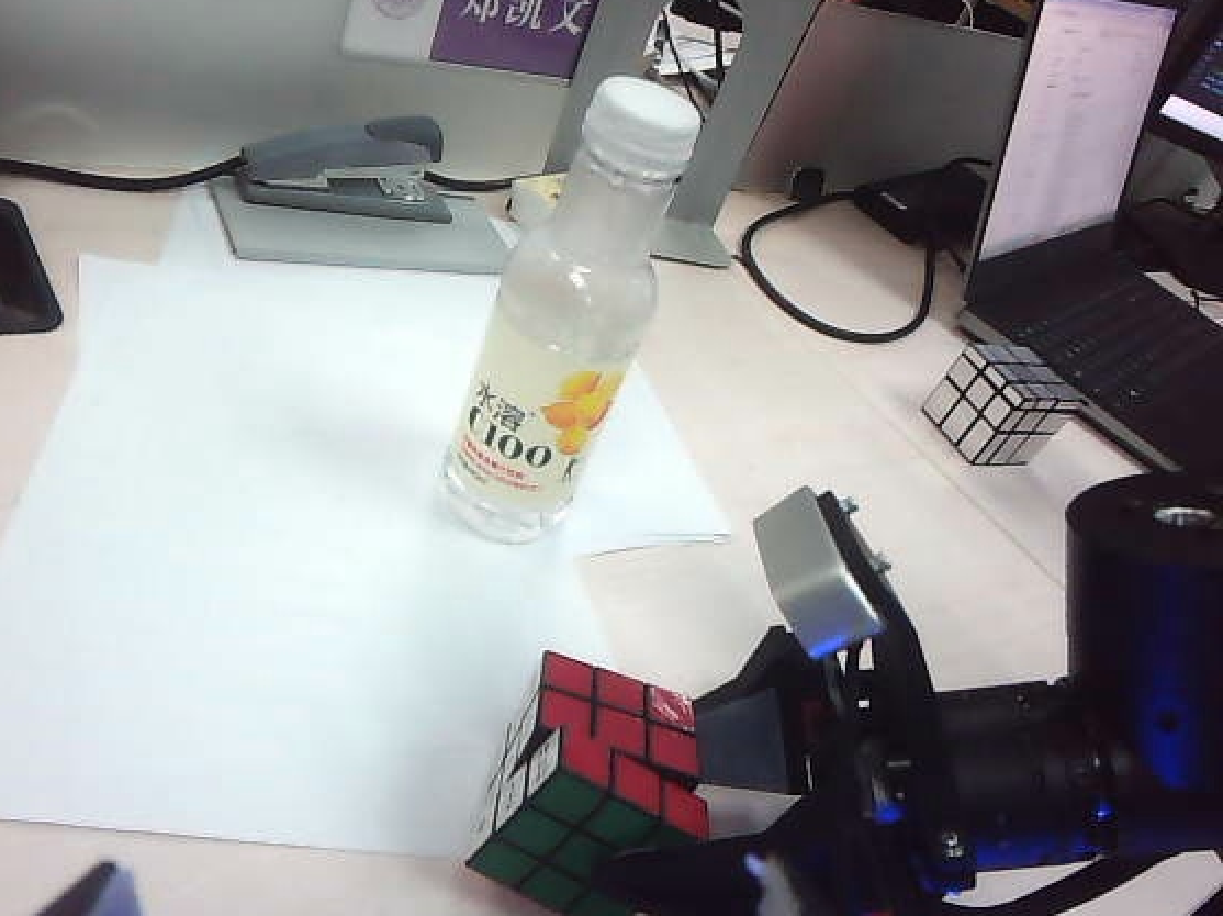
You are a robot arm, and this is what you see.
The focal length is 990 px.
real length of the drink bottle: 20 cm
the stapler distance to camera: 61 cm
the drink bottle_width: 6 cm
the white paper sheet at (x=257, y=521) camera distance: 42 cm
